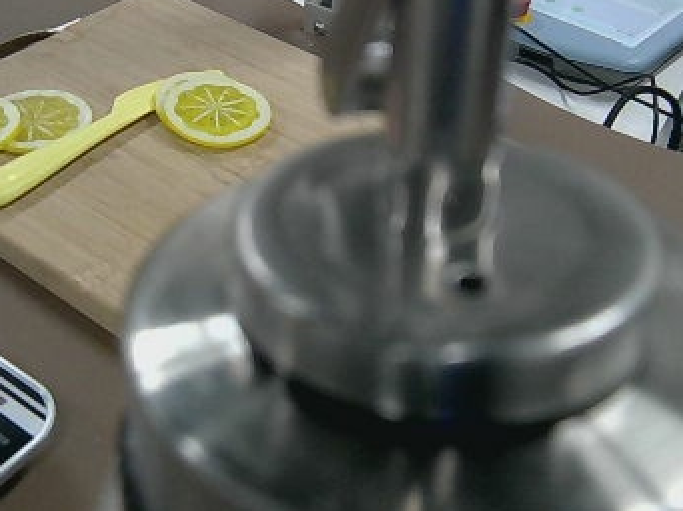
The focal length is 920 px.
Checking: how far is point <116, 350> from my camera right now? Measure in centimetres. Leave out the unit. 39.6
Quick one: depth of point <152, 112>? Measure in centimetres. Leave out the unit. 50.0
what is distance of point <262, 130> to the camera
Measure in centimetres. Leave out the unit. 49.1
